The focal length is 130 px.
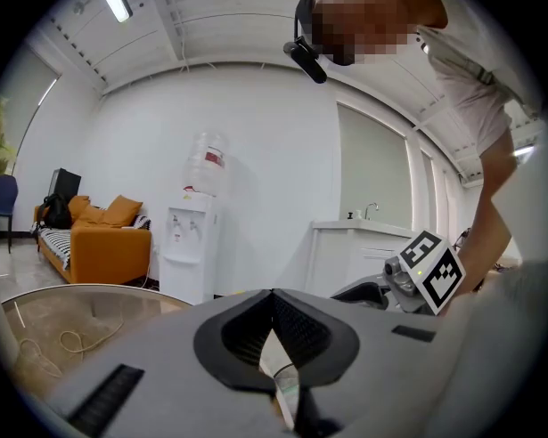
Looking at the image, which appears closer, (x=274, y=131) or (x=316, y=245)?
(x=316, y=245)

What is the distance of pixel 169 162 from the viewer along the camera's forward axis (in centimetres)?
101.0

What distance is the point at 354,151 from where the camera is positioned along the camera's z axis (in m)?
1.39

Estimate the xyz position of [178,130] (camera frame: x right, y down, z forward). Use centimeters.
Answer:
(-95.9, -90.7, 103.9)

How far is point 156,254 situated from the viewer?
93.6cm

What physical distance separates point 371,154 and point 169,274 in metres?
2.36

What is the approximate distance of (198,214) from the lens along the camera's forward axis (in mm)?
713

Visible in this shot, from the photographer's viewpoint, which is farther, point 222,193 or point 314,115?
point 314,115

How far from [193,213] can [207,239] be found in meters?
0.17

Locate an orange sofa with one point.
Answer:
[101,242]

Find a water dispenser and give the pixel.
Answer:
(191, 246)

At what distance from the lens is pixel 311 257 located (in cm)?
106.3

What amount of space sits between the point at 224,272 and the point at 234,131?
127.1 centimetres

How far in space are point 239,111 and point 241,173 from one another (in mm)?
710

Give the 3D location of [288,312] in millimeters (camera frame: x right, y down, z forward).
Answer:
(10, 63, 80)

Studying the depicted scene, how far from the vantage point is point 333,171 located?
1206mm

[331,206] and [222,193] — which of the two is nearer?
[222,193]

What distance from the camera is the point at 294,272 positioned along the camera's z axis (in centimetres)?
108.3

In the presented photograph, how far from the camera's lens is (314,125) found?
48.18 inches
